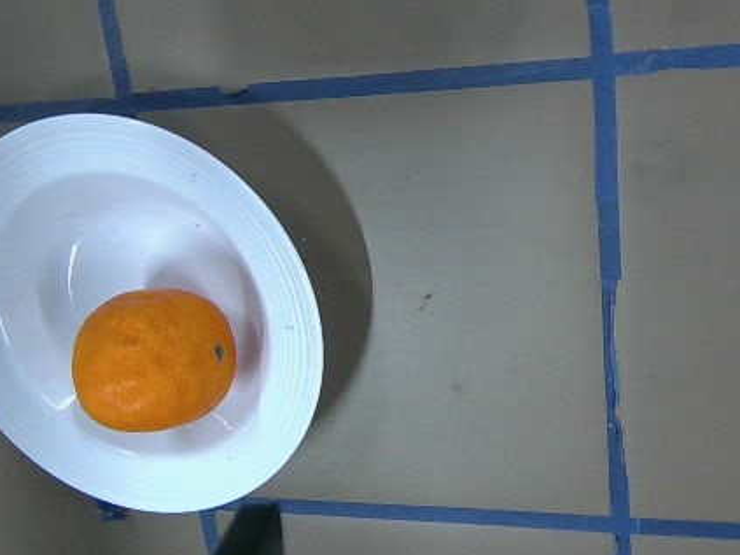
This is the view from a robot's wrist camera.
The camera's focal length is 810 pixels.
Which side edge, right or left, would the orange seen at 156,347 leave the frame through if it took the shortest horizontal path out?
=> Left.
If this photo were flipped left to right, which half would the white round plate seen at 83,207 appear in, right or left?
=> Right.
